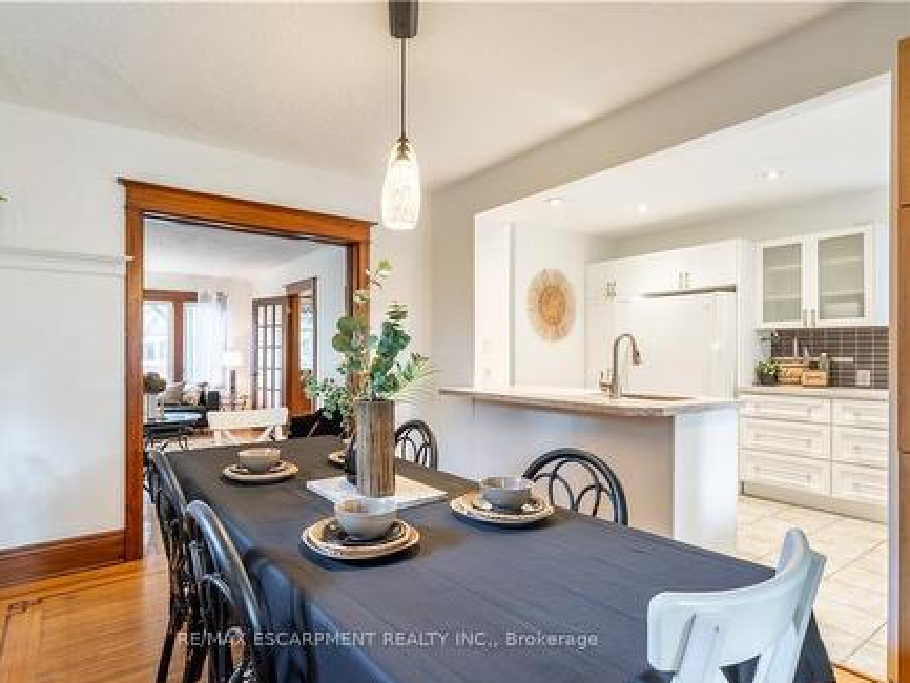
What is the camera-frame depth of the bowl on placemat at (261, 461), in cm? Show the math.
Opposite edges: (237, 460), (280, 459)
Physical size across the line of sight ≈ 16.8 cm
Apparent size = √((280 − 237)² + (460 − 459)²) = 43 px
Focal length ≈ 520 px
Depth = focal length × physical size / apparent size = 520 × 16.8 / 43 = 203.2 cm
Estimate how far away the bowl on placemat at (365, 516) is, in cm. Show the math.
Opposite edges: (334, 518), (397, 518)
Physical size across the line of sight ≈ 14.7 cm
Apparent size = 397 − 334 = 63 px
Depth = focal length × physical size / apparent size = 520 × 14.7 / 63 = 121.3 cm
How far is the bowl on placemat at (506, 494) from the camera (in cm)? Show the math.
Opposite edges: (480, 493), (532, 493)
Physical size across the line of sight ≈ 15.2 cm
Apparent size = 532 − 480 = 52 px
Depth = focal length × physical size / apparent size = 520 × 15.2 / 52 = 152.0 cm
